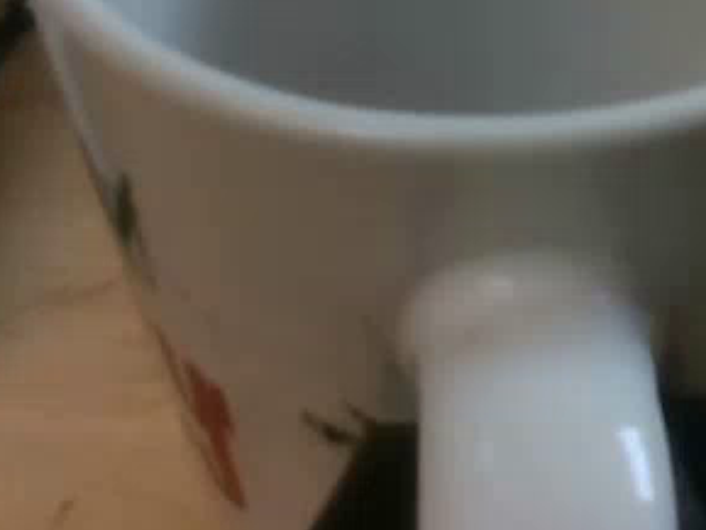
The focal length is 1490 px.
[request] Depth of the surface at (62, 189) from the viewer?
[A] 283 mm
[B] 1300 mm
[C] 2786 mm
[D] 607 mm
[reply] A
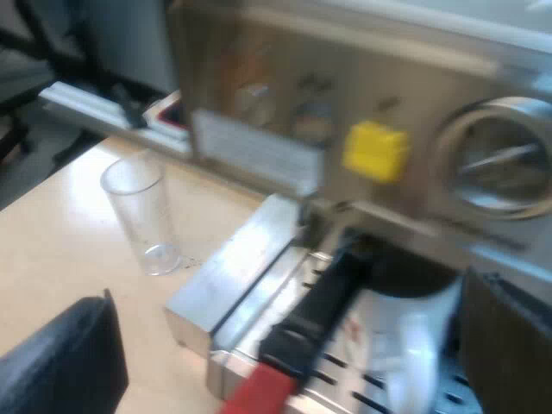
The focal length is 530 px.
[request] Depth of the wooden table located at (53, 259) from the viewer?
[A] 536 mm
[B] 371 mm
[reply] A
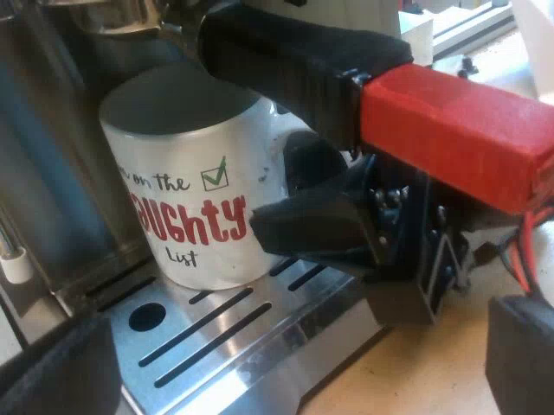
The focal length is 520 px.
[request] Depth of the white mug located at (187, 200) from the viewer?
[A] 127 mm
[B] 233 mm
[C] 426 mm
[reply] B
